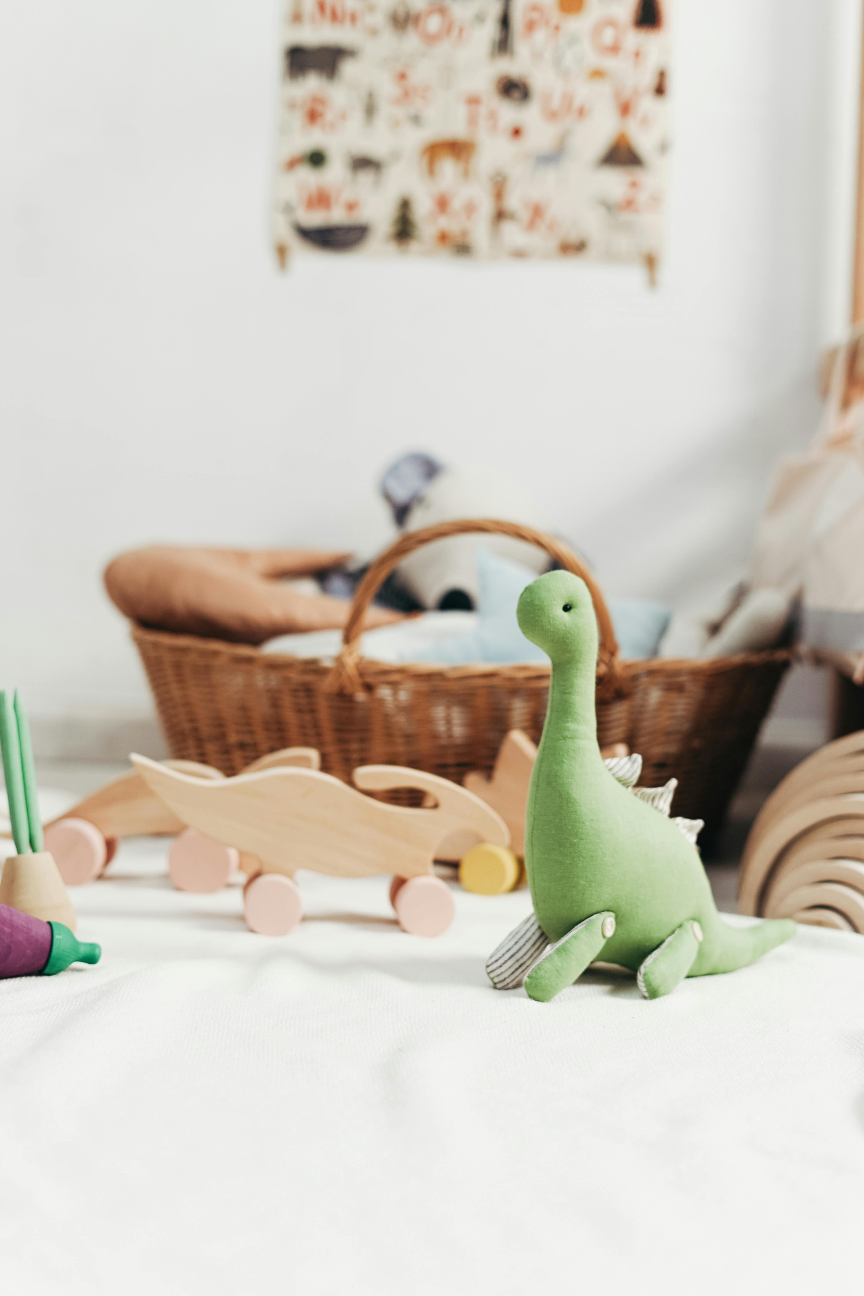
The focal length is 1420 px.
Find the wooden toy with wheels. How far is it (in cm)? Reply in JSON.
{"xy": [329, 834], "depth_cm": 97.2}
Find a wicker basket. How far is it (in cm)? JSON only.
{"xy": [459, 697], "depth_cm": 117.6}
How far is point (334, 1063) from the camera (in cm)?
76.9
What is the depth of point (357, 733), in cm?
120.1
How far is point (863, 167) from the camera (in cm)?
169.6
